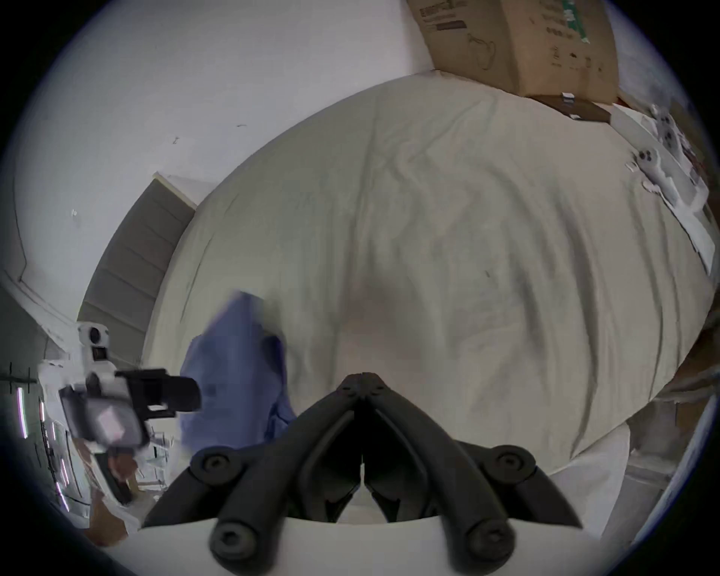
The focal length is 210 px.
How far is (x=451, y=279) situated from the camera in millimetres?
180

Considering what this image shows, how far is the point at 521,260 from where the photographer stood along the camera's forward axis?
157mm

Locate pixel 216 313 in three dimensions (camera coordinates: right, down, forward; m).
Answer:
(-0.254, 0.044, 0.323)

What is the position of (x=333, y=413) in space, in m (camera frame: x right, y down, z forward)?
(-0.010, 0.045, 0.069)

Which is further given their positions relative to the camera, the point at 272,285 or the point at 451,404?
the point at 272,285

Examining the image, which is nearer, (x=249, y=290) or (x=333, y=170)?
(x=249, y=290)

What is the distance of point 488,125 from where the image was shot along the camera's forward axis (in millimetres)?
253

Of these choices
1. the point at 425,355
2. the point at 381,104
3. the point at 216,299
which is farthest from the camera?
the point at 381,104

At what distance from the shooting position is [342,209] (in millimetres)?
285

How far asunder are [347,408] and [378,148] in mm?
395

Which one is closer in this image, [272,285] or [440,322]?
[440,322]

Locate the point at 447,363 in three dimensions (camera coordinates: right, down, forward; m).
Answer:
(0.069, 0.059, 0.152)

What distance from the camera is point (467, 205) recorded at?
0.205 meters

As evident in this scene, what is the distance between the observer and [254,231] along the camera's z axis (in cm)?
38.4

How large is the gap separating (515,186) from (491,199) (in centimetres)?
4.3

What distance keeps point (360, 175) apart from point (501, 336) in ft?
0.973

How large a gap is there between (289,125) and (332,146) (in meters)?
0.637

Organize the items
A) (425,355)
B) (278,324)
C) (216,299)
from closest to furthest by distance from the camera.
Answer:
(425,355), (278,324), (216,299)

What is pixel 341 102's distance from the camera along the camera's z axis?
65.4cm

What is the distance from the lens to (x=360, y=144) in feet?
1.210

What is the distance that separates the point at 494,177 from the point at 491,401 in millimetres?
245

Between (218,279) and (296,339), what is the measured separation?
0.276 metres

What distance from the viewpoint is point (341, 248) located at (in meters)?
0.252
